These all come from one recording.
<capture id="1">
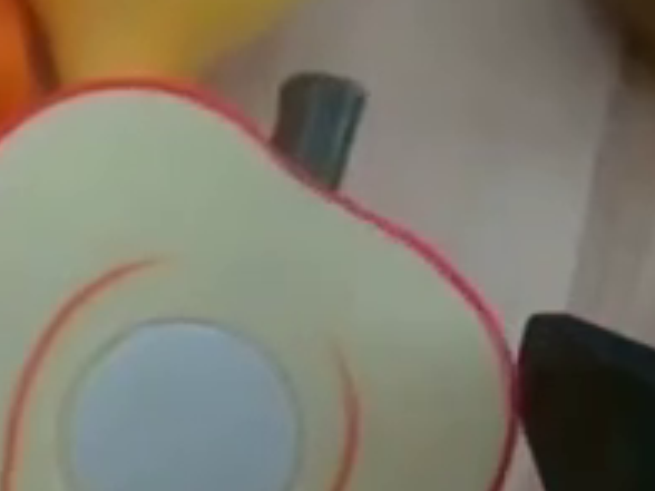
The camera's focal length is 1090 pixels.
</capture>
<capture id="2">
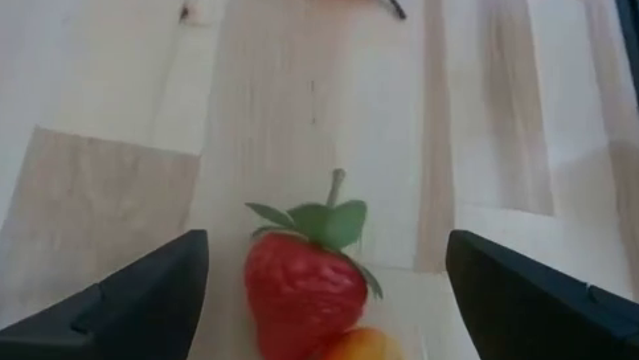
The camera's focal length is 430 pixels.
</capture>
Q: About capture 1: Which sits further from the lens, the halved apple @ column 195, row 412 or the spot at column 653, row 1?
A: spot at column 653, row 1
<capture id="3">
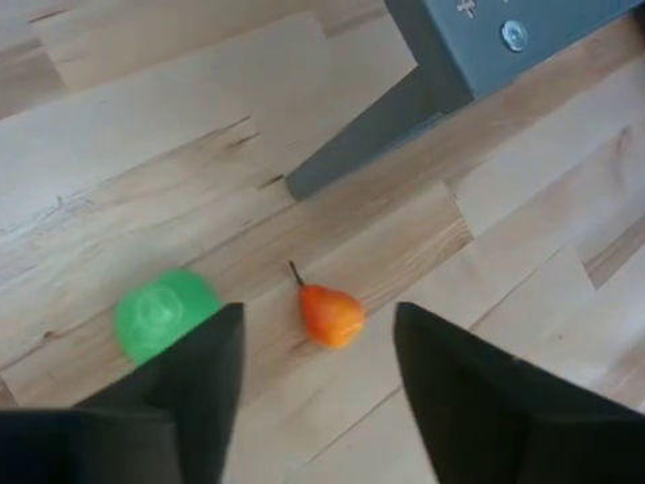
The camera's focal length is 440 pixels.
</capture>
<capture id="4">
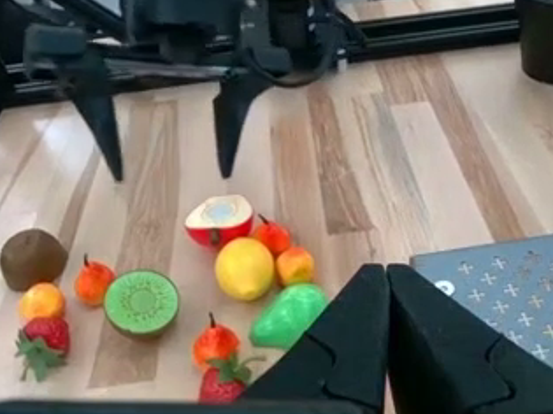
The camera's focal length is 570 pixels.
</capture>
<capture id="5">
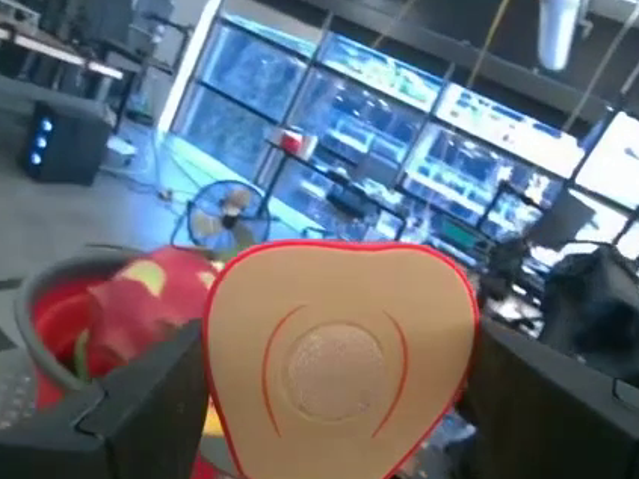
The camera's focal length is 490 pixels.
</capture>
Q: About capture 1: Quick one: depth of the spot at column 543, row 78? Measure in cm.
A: 14.9
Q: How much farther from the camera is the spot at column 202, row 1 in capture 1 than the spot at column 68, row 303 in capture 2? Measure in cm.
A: 4.1
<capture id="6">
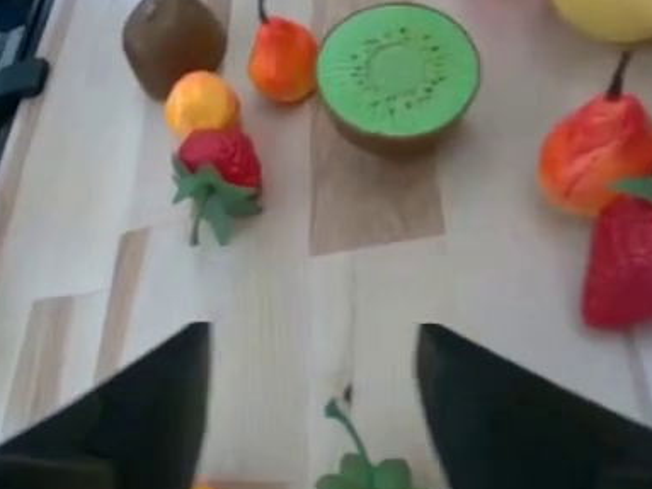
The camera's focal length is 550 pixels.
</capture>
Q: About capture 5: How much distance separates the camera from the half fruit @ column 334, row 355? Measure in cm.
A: 9.3
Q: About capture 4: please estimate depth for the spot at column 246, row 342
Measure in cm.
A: 41.1
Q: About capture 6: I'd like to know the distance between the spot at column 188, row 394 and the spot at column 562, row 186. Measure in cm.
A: 12.0
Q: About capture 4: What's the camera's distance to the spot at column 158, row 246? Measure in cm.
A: 49.9
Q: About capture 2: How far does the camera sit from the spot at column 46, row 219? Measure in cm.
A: 10.9
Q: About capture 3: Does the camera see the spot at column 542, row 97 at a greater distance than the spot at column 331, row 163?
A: yep
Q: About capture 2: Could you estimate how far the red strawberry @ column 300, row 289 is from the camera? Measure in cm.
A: 9.9
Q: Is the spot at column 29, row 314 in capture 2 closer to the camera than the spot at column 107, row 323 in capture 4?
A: yep
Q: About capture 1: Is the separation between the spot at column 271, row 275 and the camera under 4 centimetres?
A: nope
